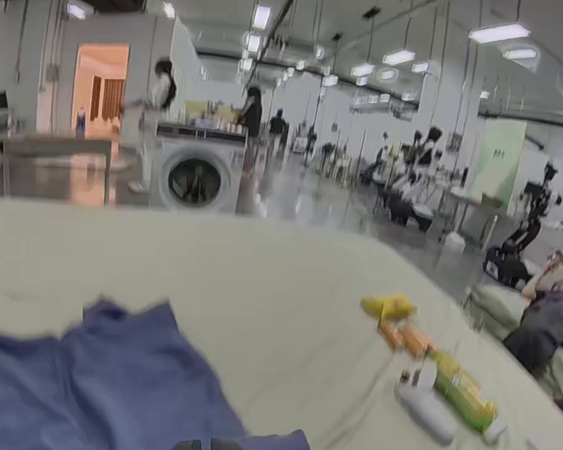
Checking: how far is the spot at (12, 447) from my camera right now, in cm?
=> 21 centimeters
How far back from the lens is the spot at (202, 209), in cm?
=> 226 centimeters
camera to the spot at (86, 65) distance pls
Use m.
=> 6.06 meters
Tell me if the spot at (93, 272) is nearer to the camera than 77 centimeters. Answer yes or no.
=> yes
